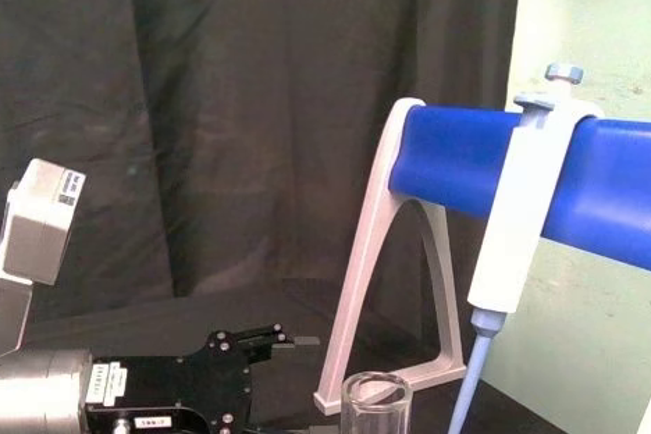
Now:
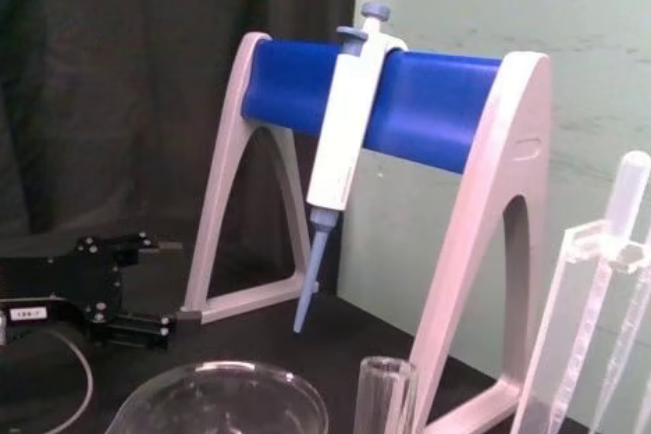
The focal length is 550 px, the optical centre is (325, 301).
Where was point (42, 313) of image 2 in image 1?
[167, 422]
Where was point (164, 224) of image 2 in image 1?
[302, 285]
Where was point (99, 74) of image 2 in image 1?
[245, 141]
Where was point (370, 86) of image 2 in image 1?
[555, 166]
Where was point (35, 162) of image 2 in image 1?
[182, 228]
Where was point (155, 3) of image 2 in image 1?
[301, 69]
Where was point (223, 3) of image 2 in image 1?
[369, 63]
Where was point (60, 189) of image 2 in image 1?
[203, 254]
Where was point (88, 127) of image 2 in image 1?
[232, 193]
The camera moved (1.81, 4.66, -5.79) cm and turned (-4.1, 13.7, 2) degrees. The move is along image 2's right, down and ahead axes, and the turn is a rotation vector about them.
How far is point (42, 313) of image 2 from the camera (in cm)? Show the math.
Same point in image 1: (167, 422)
Lens distortion: small
Without the rotation = (167, 422) rotated by (4.1, -13.7, -2) degrees = (19, 400)
Shift in y = 400 - 313 = 87 px
Pixels from centre = 400 - 301 = 99 px
Depth = (focal length * move down - pixels from centre * move ahead) / shift = (550 * 4.66 - 99 * (-5.79)) / 87 = (2563 - (-573.21)) / 87 = 3136.21 / 87 = 36.0 cm
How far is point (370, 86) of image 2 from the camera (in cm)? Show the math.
Same point in image 1: (555, 166)
Lens distortion: small
Without the rotation = (555, 166) rotated by (4.1, -13.7, -2) degrees = (410, 128)
Shift in y = 128 - 86 = 42 px
Pixels from centre = 128 - 301 = -173 px
Depth = (focal length * move down - pixels from centre * move ahead) / shift = (550 * 4.66 - (-173) * (-5.79)) / 42 = (2563 - 1001.67) / 42 = 1561.33 / 42 = 37.2 cm
